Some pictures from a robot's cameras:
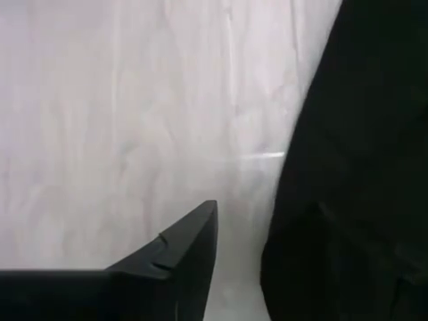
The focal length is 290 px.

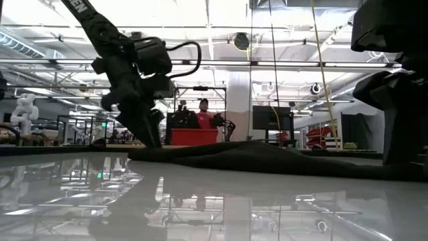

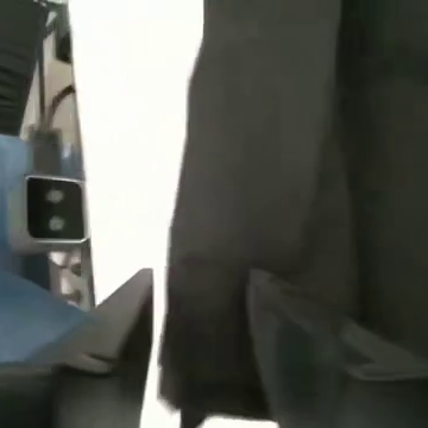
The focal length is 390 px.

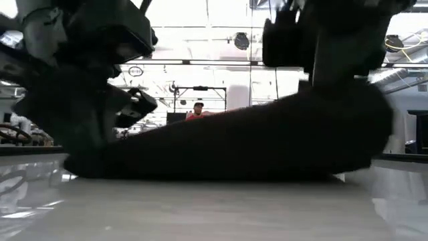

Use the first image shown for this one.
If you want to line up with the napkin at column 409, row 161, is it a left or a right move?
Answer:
right
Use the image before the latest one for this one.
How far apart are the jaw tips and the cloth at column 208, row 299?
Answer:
roughly 0.7 centimeters
